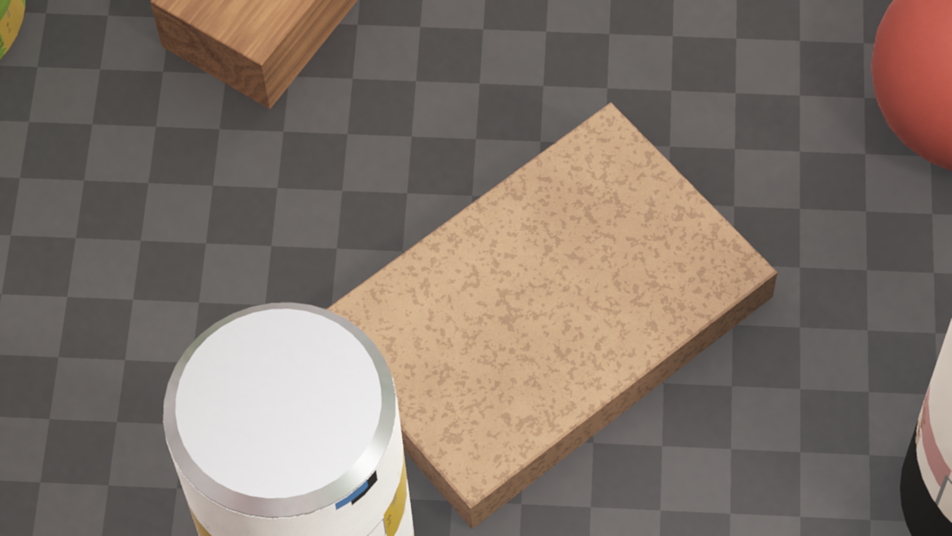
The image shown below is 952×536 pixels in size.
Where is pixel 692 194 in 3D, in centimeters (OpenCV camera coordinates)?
(7.3, -2.5, 84.7)

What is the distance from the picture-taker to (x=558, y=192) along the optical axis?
2.784 ft

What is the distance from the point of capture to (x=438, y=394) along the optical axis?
816 mm

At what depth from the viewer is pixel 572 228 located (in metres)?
0.842

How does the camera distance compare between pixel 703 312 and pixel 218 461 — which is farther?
pixel 703 312

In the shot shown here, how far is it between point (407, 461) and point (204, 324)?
3.39 inches

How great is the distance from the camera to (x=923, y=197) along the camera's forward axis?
86.7 cm

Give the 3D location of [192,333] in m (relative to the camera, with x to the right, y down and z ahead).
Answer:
(-0.096, 0.022, 0.850)

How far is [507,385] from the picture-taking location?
817 mm

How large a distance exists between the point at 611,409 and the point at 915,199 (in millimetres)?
136

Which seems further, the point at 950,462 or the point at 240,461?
the point at 950,462

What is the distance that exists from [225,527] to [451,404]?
12.3 centimetres

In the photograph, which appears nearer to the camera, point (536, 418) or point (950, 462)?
point (950, 462)

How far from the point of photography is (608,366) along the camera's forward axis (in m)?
0.819

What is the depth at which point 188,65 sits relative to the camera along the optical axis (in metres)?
0.898

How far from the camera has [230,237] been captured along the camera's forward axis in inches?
34.10

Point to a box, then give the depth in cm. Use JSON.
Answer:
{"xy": [552, 310], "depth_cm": 82.9}

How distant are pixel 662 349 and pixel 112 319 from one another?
7.39 inches
